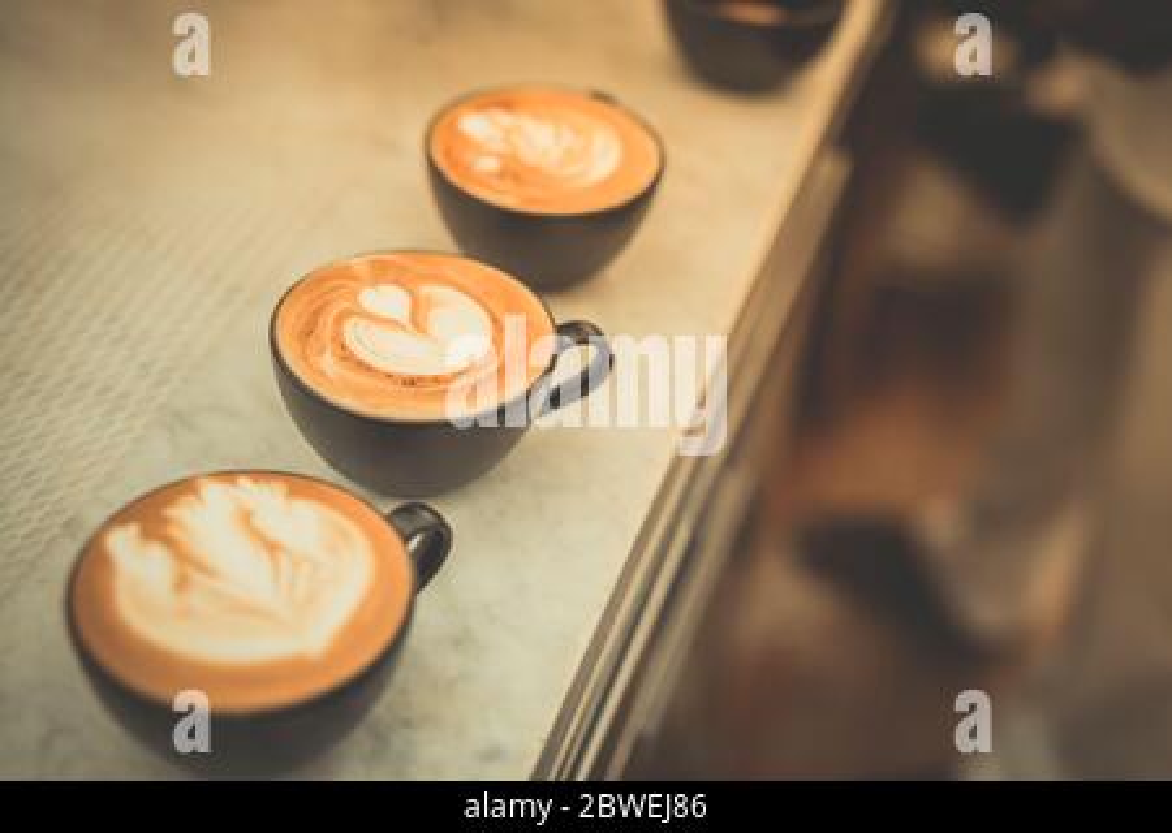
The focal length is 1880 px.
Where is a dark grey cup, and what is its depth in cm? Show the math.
Position in the image: (433, 438)
Edges: (311, 443), (605, 378)
Apparent size = √((605 − 311)² + (443 − 378)²) = 301 px
Real size ≈ 10.0 cm
Distance = focal length × real size / apparent size = 1880 × 10.0 / 301 = 62.5 cm
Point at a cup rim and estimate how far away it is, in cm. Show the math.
Position in the image: (259, 709)
Edges: (66, 600), (412, 607)
Apparent size = √((412 − 66)² + (607 − 600)²) = 346 px
Real size ≈ 9.8 cm
Distance = focal length × real size / apparent size = 1880 × 9.8 / 346 = 53.2 cm
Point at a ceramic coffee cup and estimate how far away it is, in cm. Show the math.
Position in the image: (248, 613)
Edges: (82, 659), (446, 555)
Apparent size = √((446 − 82)² + (659 − 555)²) = 379 px
Real size ≈ 11.1 cm
Distance = focal length × real size / apparent size = 1880 × 11.1 / 379 = 55.1 cm
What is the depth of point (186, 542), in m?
0.569
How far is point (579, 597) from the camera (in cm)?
63.9
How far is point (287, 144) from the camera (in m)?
0.836
